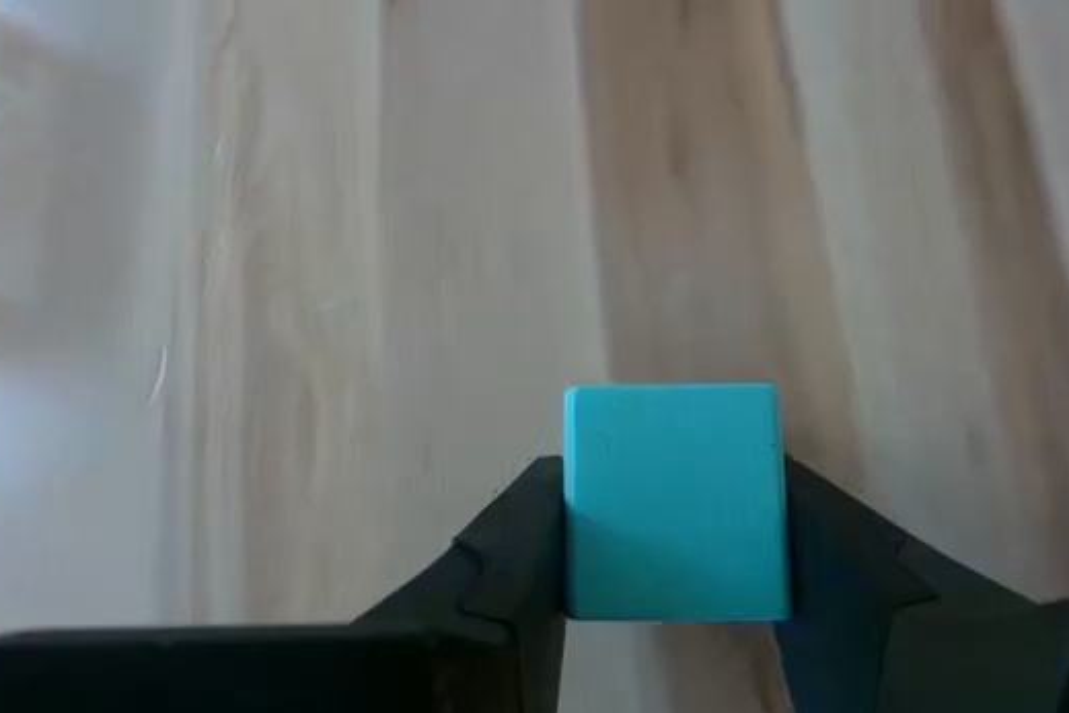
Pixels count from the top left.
The width of the small teal cube is 2.8 cm.
